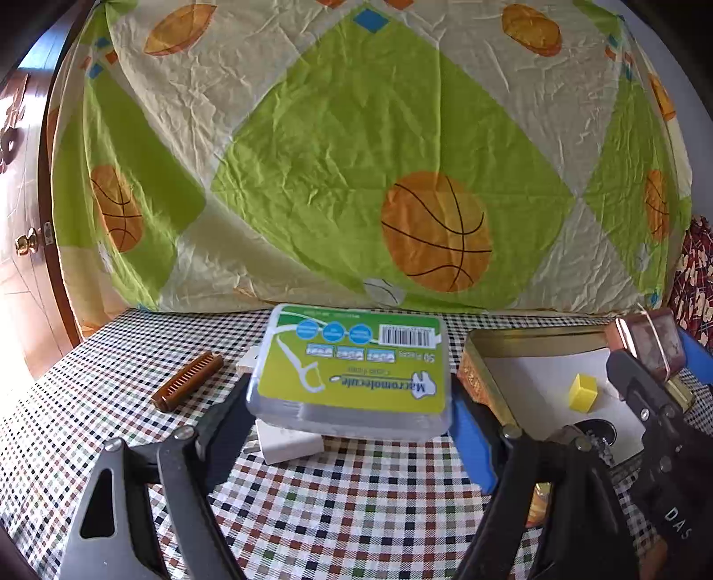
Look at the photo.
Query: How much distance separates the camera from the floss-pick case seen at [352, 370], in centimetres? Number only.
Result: 9.9
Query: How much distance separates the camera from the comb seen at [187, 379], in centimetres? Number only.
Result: 25.1
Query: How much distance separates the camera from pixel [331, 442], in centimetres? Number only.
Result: 20.4
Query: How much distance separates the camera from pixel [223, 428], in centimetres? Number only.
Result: 7.7
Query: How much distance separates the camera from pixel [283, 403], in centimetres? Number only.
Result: 9.2
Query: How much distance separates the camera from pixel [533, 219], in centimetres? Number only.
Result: 31.0
